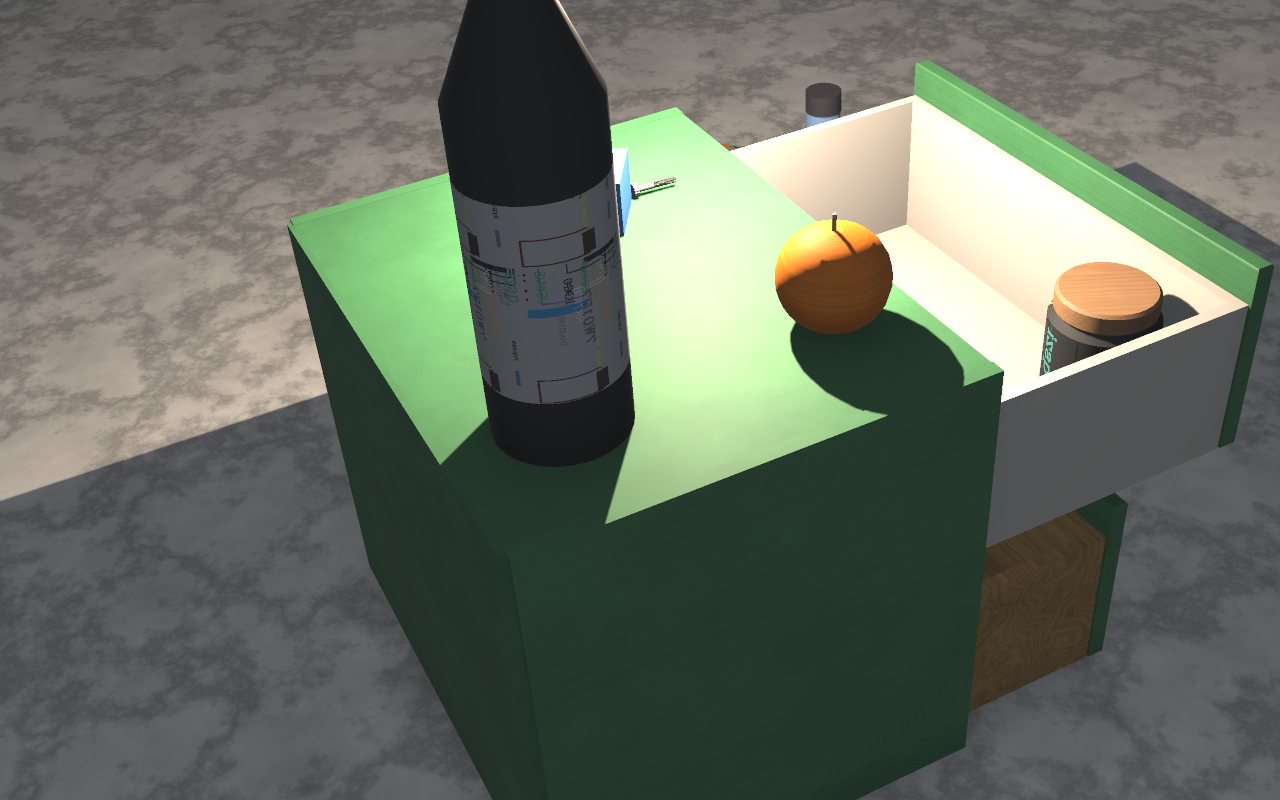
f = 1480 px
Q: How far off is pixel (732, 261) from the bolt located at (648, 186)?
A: 10.0 cm
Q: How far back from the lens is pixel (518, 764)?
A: 82.9 cm
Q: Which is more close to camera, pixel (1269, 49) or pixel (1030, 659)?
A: pixel (1030, 659)
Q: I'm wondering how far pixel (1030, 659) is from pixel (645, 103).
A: 96.2 cm
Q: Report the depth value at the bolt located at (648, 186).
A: 95.5 cm
